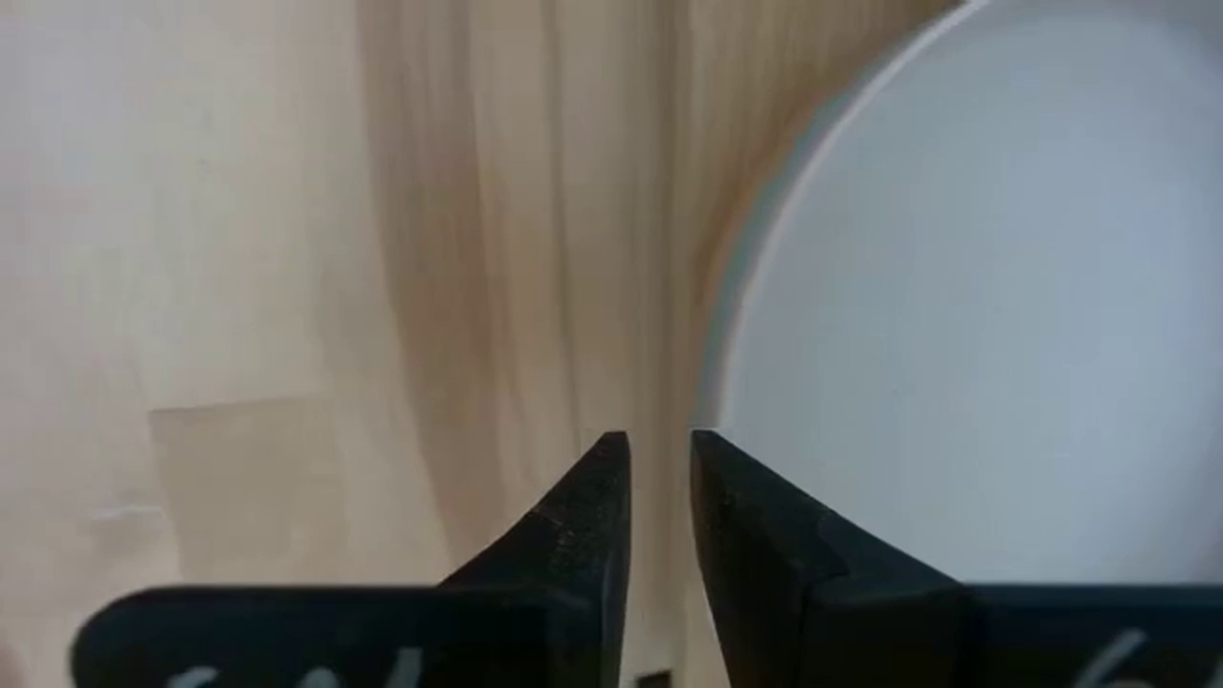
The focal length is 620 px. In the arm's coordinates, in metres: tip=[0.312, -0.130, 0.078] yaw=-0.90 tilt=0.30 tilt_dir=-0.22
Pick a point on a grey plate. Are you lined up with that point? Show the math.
Grey plate: pixel (994, 287)
Going straight down, the gripper lands at: (573, 356)
Offset right in the picture: about 0.132 m
Offset up in the picture: about 0.022 m
Picture right, in the arm's axes = (cos(yaw), sin(yaw)) = (cos(-0.90), sin(-0.90)) = (0.622, -0.783)
Picture up, in the arm's axes = (-sin(yaw), cos(yaw)) = (0.783, 0.622)
Move = offset right * picture right + offset up * picture up = 0.132 * (0.622, -0.783) + 0.022 * (0.783, 0.622) = (0.099, -0.090) m
Target = tip + move = (0.312, -0.130) + (0.099, -0.090) = (0.411, -0.220) m
Distance to move = sqrt(0.099^2 + (-0.090)^2) = 0.134 m
Lined up (within 0.02 m)? 0.134 >= 0.02, so no
